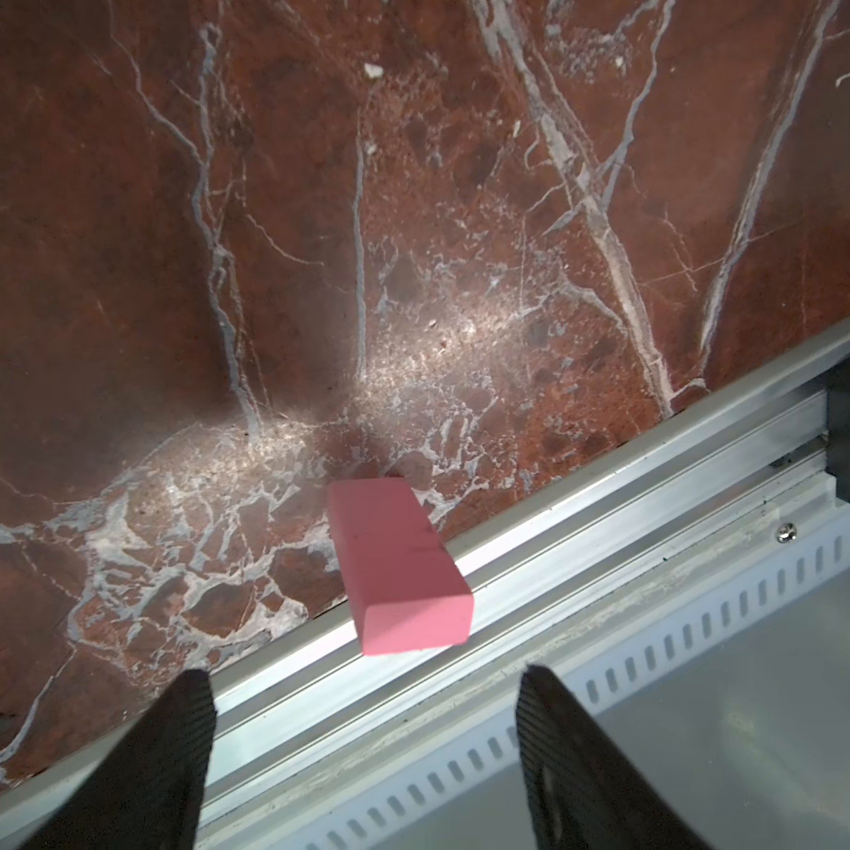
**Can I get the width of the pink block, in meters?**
0.030

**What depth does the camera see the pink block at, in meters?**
0.119

